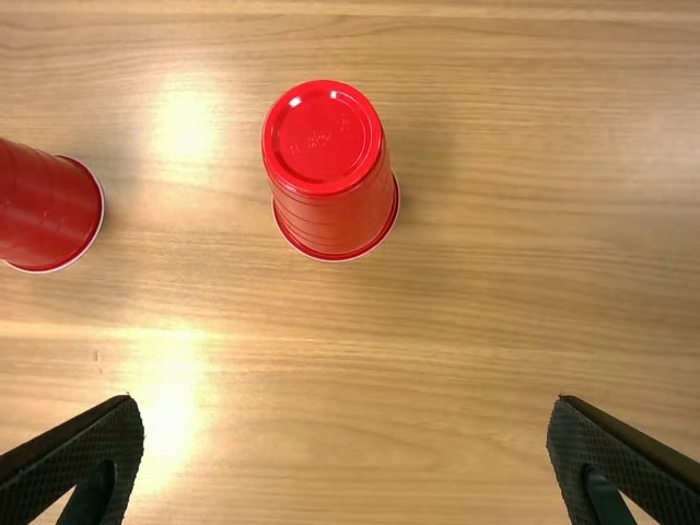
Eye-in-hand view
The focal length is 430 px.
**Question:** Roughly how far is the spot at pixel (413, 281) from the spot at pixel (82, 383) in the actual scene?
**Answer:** 26.2 centimeters

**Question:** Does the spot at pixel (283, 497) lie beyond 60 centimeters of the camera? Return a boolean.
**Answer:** false

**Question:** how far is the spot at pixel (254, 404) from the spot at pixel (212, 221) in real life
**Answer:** 14.2 centimeters

